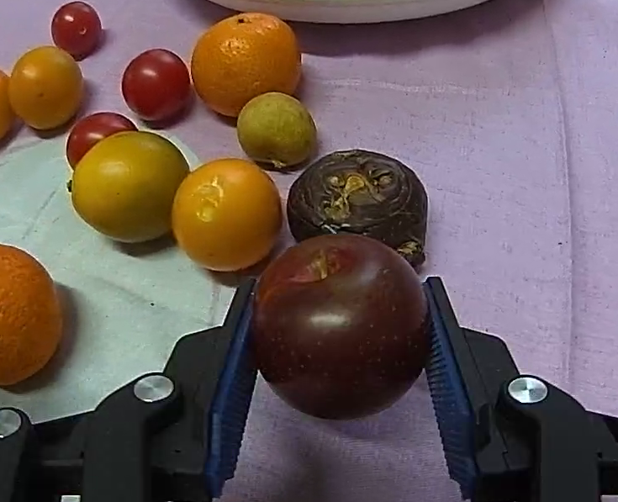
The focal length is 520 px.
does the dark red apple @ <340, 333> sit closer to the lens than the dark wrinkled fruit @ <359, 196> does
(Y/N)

Y

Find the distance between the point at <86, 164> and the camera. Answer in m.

0.159 m

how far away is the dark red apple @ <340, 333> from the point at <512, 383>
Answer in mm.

32 mm

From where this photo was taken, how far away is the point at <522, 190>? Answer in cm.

17.5 cm

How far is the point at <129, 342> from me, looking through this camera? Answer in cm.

15.9 cm

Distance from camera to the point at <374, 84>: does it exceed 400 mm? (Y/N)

N

